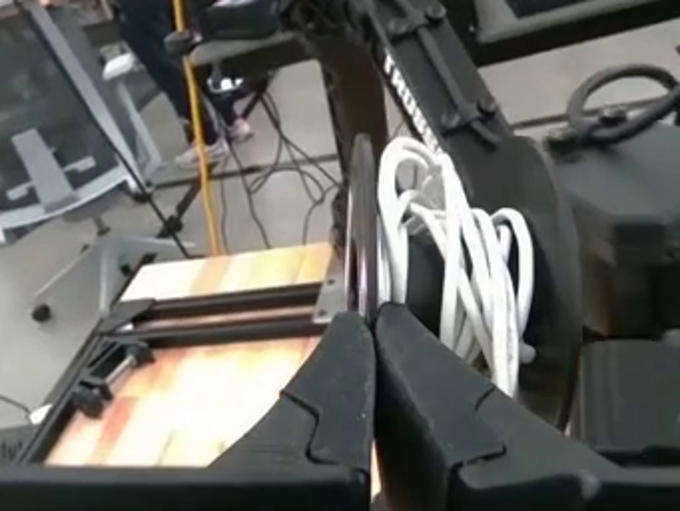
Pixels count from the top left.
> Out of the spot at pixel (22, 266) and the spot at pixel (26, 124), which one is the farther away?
the spot at pixel (22, 266)
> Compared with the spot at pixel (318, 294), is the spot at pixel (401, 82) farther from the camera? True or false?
false
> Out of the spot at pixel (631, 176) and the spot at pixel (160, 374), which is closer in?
the spot at pixel (631, 176)
